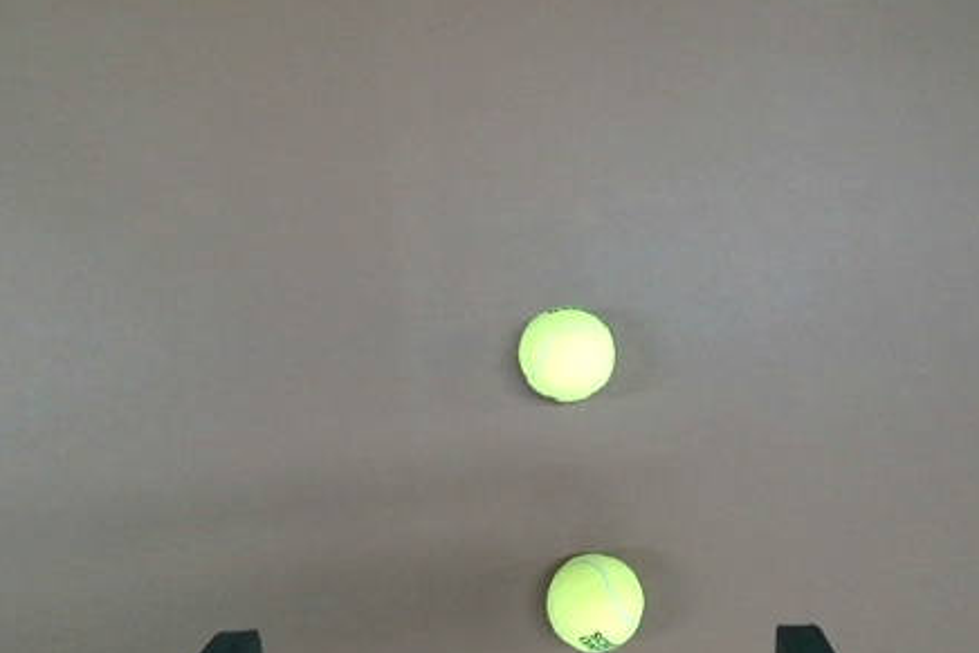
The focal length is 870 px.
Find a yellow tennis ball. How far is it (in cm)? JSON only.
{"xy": [596, 593], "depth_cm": 58.9}
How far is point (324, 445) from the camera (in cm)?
64.9
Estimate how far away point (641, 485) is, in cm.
64.8
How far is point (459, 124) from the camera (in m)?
0.655
